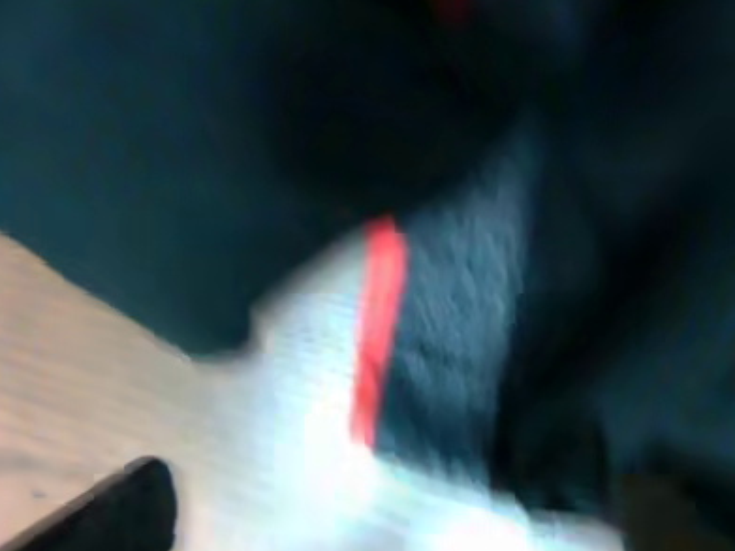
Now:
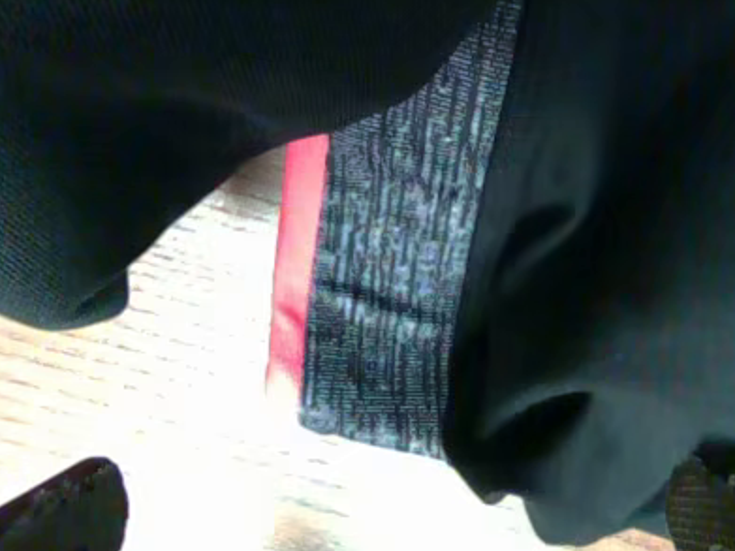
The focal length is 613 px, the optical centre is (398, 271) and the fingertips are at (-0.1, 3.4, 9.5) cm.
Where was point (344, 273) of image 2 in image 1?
[414, 340]
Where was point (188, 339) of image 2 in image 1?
[294, 390]
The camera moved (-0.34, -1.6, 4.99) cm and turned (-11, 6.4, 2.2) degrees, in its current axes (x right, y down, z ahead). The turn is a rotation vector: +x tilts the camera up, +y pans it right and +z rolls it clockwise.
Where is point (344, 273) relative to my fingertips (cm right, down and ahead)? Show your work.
Match in image 1: (414, 340)
Lens distortion: small
Without the rotation = (414, 340) rotated by (11, -6.4, -2.2) degrees = (346, 223)
Parallax in y = 223 - 273 = -50 px
Pixels from centre = 223 - 271 = -48 px
Depth = (focal length * move down - pixels from centre * move ahead) / parallax = (613 * (-1.6) - (-48) * 4.99) / (-50) = (-980.8 - (-239.52)) / (-50) = -741.28 / (-50) = 14.8 cm
Right of the camera = (x - centre x) * depth / focal length = (344 - 398) * 14.8 / 613 = -1.3 cm
Down from the camera = (y - centre y) * depth / focal length = (273 - 271) * 14.8 / 613 = 0.0 cm
Offset = (right, down, depth) - fingertips = (-1.3, 0.0, 14.8) - (-0.1, 3.4, 9.5) = (-1.2, -3.4, 5.3) cm
Between the fingers? no
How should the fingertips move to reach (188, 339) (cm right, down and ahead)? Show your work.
Match in image 1: (294, 390)
Lens distortion: small
Without the rotation = (294, 390) rotated by (11, -6.4, -2.2) degrees = (227, 277)
Parallax in y = 277 - 339 = -62 px
Pixels from centre = 277 - 271 = 6 px
Depth = (focal length * move down - pixels from centre * move ahead) / parallax = (613 * (-1.6) - 6 * 4.99) / (-62) = (-980.8 - 29.94) / (-62) = -1010.74 / (-62) = 16.3 cm
Right of the camera = (x - centre x) * depth / focal length = (188 - 398) * 16.3 / 613 = -5.6 cm
Down from the camera = (y - centre y) * depth / focal length = (339 - 271) * 16.3 / 613 = 1.8 cm
Offset = (right, down, depth) - fingertips = (-5.6, 1.8, 16.3) - (-0.1, 3.4, 9.5) = (-5.5, -1.6, 6.8) cm
Between the fingers? no
